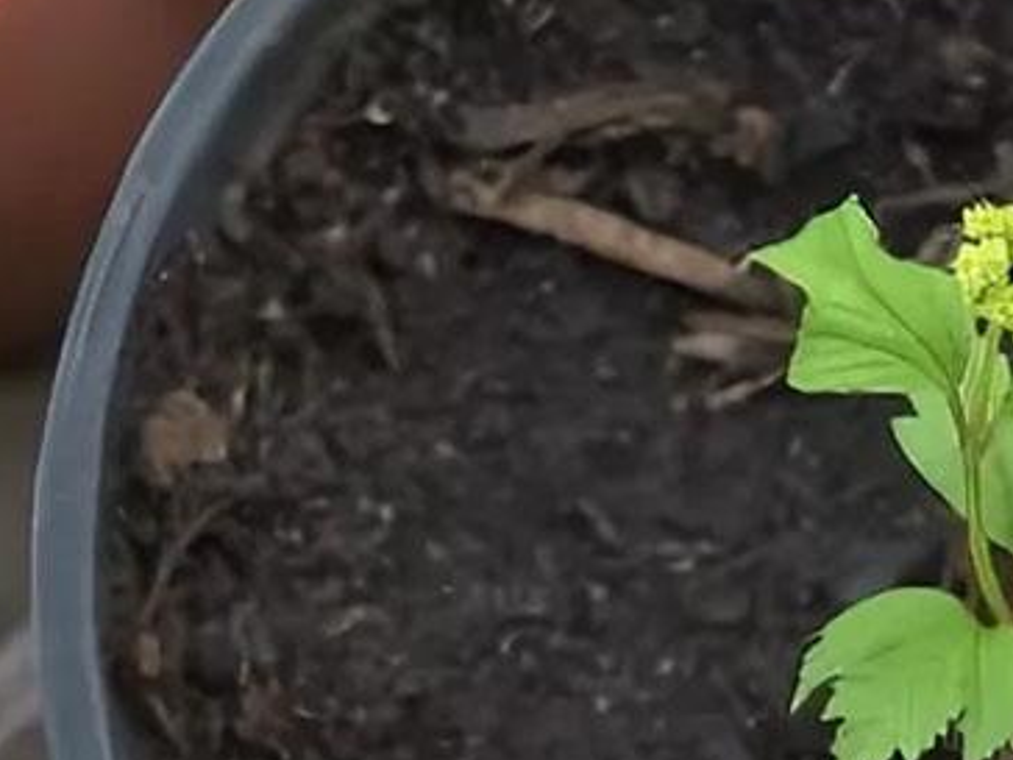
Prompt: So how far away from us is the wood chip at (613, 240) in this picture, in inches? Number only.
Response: 15

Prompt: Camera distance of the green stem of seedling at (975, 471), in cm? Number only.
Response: 34

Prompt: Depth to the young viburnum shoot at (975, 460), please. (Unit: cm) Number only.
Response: 34

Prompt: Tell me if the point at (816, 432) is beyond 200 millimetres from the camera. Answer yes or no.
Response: Yes.

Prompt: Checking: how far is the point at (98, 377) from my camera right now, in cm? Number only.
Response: 36

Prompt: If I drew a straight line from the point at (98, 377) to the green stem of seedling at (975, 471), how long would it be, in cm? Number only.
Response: 7

